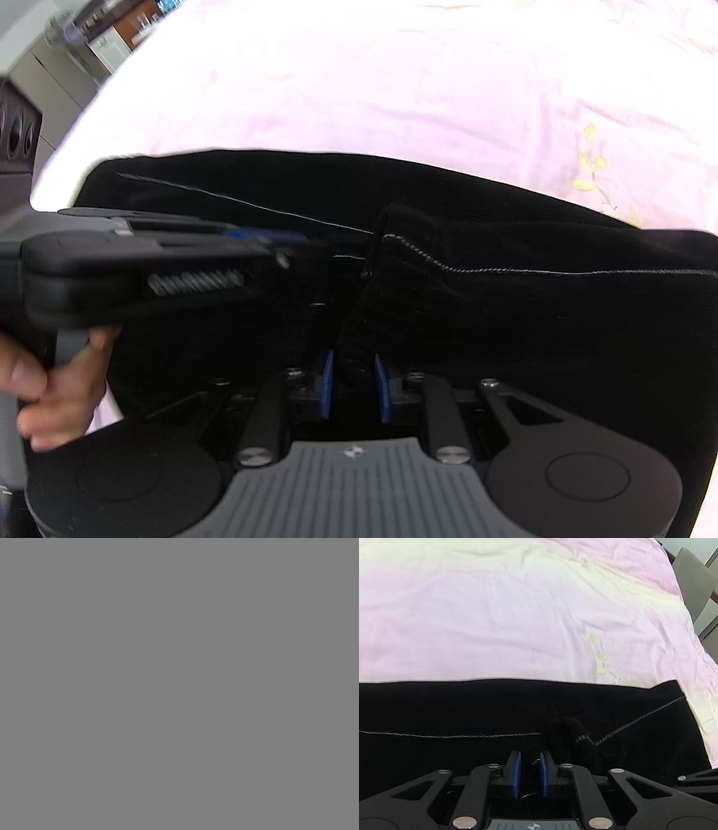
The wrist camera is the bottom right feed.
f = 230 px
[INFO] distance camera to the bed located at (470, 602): 310mm
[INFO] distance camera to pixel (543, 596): 383mm
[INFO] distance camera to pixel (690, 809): 55mm
